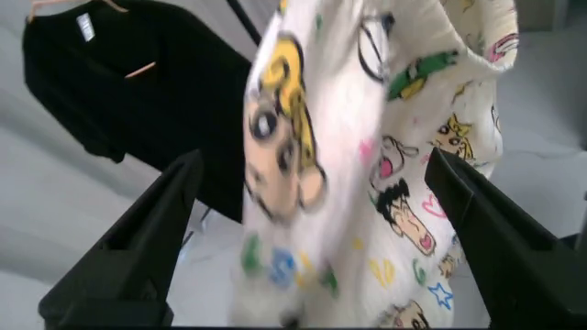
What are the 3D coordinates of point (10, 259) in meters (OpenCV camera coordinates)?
(-0.995, 0.327, 1.033)

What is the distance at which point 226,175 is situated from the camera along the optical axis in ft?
2.192

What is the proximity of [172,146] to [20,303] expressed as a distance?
1.076 meters

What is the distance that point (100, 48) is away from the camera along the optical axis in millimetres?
459

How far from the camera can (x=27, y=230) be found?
1.063 metres

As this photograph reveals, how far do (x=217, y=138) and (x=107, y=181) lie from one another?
0.879 m

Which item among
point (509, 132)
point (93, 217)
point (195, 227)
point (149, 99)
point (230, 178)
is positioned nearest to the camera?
point (149, 99)

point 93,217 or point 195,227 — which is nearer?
point 93,217

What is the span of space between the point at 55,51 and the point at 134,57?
0.407 ft

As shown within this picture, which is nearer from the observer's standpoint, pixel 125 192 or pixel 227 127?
pixel 227 127

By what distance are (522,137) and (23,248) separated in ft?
5.916

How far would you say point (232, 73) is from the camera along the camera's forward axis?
18.95 inches

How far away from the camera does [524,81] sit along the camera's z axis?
3.702 ft

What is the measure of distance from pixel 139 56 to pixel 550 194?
109.9cm

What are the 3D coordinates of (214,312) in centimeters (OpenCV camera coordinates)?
(-33.3, 61.3, 124.9)

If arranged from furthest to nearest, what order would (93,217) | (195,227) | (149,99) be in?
(195,227)
(93,217)
(149,99)

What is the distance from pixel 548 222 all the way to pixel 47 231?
5.455 feet

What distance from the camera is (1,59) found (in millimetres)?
886

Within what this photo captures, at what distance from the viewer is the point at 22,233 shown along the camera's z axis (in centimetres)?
105.6

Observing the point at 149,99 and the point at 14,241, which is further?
the point at 14,241

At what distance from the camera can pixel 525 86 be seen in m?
1.113

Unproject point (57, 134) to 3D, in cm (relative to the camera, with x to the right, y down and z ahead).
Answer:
(-84.2, -11.6, 104.7)

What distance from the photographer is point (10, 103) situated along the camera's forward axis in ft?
3.067
